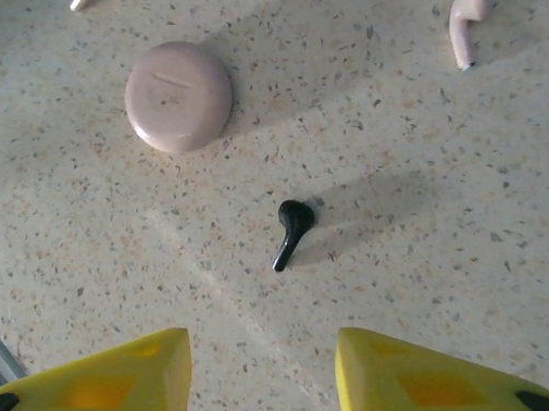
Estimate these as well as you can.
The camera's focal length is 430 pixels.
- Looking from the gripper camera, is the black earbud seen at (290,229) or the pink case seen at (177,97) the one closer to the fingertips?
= black earbud
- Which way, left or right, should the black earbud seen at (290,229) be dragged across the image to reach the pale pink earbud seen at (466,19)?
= right
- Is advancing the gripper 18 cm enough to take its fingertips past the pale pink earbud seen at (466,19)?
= yes
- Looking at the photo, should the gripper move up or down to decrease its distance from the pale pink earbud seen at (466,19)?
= up
